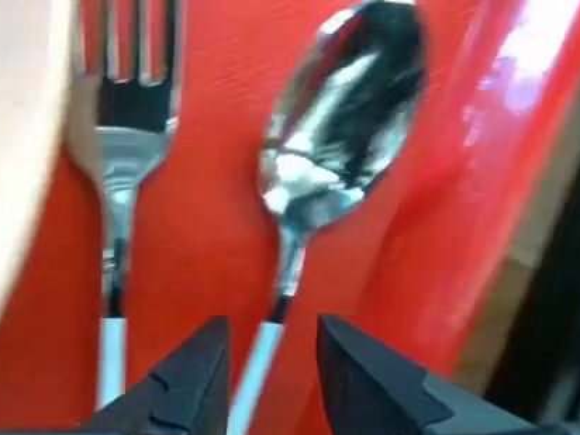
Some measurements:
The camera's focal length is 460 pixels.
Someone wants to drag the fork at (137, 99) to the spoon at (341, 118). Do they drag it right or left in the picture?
right
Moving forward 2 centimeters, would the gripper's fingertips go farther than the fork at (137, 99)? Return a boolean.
True
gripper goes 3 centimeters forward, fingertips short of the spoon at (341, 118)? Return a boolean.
False
